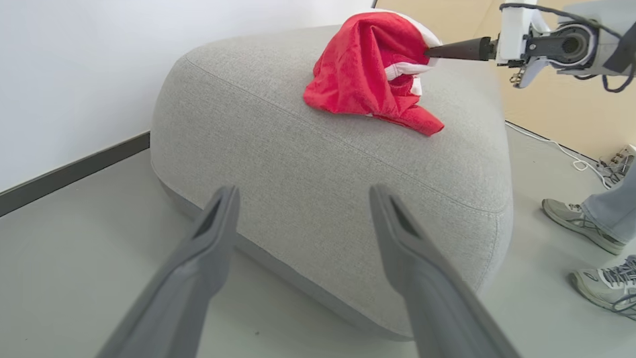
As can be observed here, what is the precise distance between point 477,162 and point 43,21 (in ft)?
2.07

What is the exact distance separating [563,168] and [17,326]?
1.81m

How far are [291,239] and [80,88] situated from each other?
455mm

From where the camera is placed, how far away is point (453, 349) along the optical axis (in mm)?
65

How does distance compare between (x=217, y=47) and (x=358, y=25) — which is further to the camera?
(x=217, y=47)

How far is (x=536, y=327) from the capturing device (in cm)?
70.1

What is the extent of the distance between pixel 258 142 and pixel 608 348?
0.86 metres

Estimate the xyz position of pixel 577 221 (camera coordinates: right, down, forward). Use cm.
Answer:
(80.0, 13.1, 101.9)

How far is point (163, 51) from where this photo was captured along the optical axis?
2.157 feet

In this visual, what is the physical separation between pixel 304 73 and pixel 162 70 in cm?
39.9

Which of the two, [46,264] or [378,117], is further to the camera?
[46,264]

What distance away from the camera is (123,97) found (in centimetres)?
63.7

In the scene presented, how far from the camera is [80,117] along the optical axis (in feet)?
1.89

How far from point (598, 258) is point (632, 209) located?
169mm

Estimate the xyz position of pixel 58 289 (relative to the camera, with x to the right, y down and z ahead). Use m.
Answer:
(-0.380, 0.163, 0.477)

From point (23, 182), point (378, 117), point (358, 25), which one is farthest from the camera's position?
point (23, 182)

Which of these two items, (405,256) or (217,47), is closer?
(405,256)

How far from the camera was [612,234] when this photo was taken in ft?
3.21

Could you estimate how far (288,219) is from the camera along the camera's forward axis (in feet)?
1.48

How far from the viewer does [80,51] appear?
507mm

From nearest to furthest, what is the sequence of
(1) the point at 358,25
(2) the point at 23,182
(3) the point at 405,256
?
1. (3) the point at 405,256
2. (1) the point at 358,25
3. (2) the point at 23,182

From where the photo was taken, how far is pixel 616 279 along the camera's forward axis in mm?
794

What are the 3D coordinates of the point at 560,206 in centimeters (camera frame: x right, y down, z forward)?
(77.2, 8.8, 105.4)
